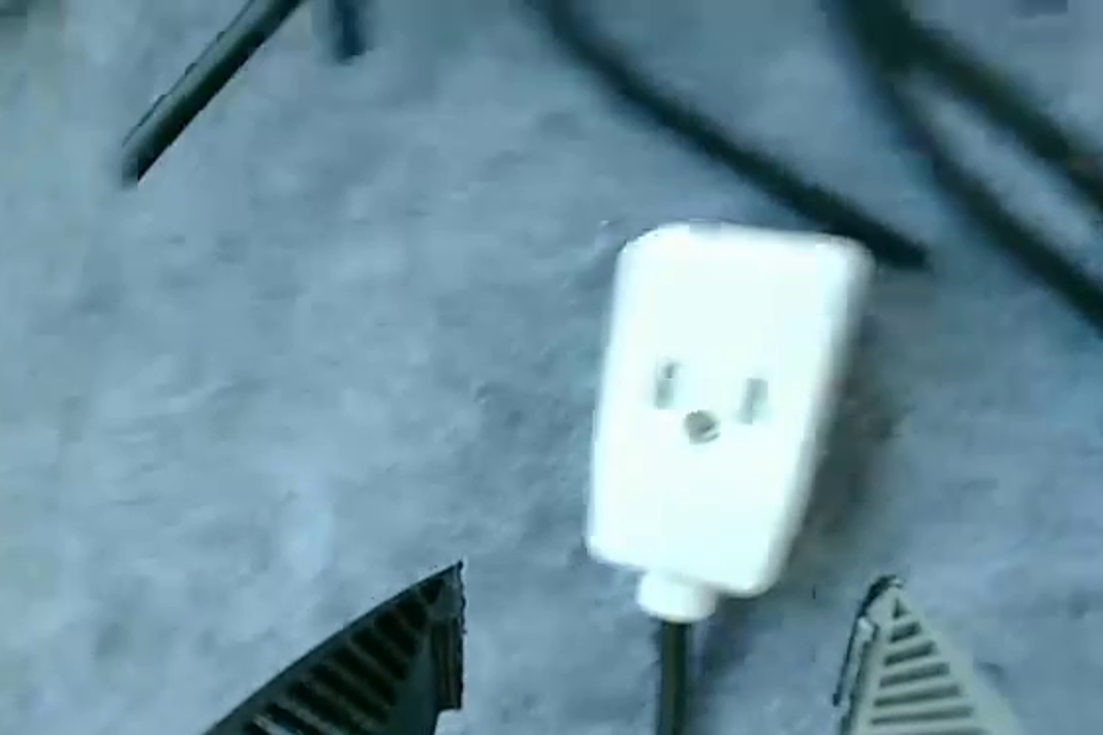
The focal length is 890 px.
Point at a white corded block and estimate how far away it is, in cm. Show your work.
Location: (733, 316)
Endpoints: (600, 407), (822, 438)
Apparent size = sqrt((822 - 600)**2 + (438 - 407)**2) = 224 px
Real size ~ 3.0 cm
Distance from the camera = focal length * real size / apparent size = 890 * 3.0 / 224 = 11.9 cm
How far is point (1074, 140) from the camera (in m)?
0.125
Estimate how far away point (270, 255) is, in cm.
16.9
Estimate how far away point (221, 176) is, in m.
0.170
